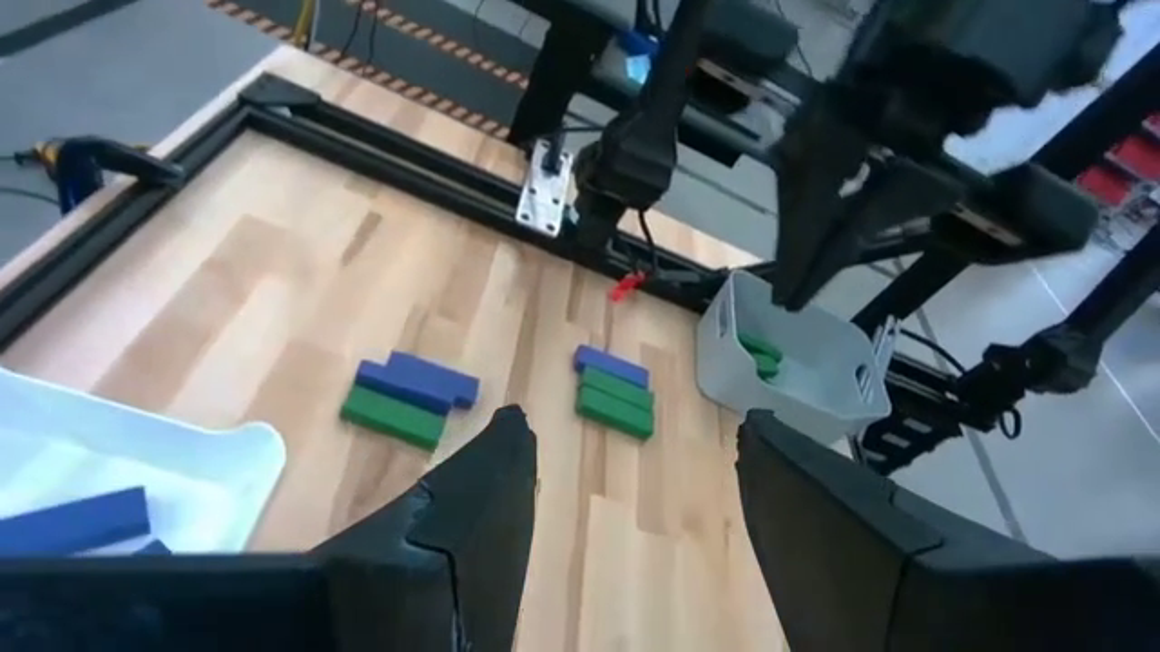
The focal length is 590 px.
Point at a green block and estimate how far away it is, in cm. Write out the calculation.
Pixel: (372, 410)
Endpoints: (344, 400), (439, 435)
Size in the image = √((439 - 344)² + (435 - 400)²) = 101 px
True size ≈ 7.3 cm
Depth = focal length × true size / size in the image = 590 × 7.3 / 101 = 42.6 cm
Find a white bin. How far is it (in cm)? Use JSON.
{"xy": [847, 388], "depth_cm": 68.1}
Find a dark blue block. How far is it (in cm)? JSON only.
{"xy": [69, 527], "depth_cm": 30.6}
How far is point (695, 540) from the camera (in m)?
0.50
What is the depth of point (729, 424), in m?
0.61
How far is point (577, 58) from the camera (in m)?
0.91
